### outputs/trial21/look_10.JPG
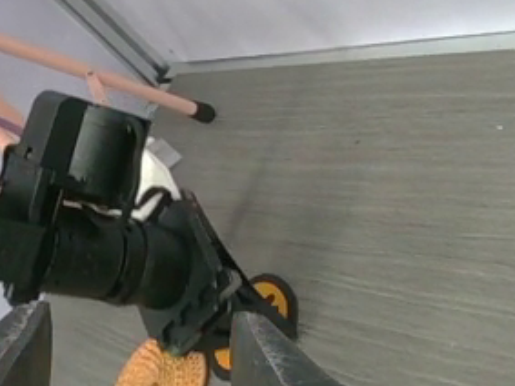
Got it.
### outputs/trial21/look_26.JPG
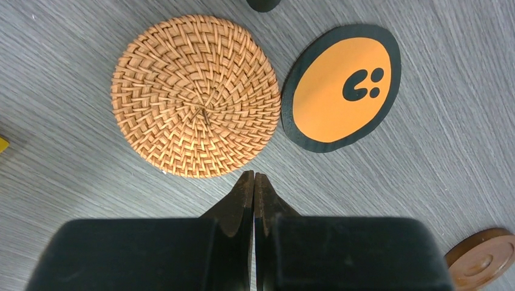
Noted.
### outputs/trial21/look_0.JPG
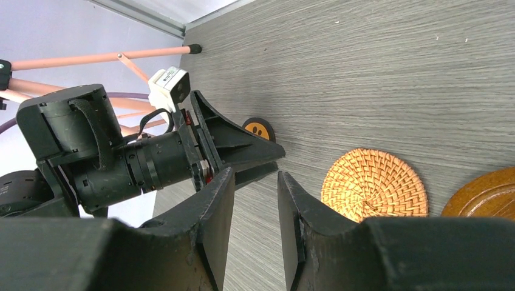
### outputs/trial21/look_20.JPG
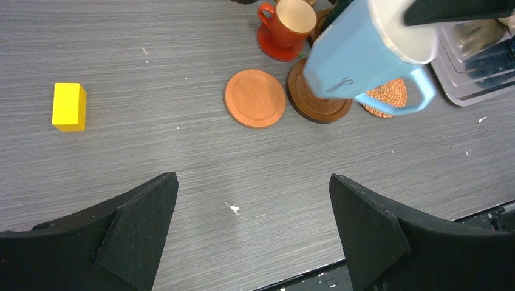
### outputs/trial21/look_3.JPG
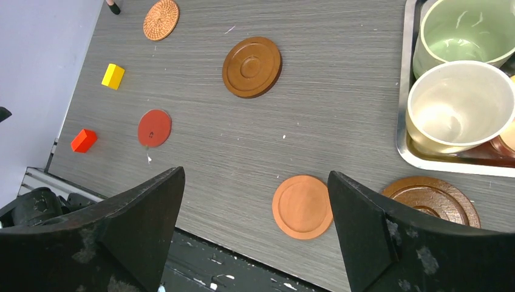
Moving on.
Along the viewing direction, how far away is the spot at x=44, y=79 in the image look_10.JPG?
about 87.4 cm
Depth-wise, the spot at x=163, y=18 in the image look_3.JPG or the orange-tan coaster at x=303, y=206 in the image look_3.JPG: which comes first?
the orange-tan coaster at x=303, y=206 in the image look_3.JPG
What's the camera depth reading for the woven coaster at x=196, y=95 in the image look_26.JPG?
about 15.3 cm
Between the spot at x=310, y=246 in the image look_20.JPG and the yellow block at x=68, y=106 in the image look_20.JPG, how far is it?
about 33.9 cm
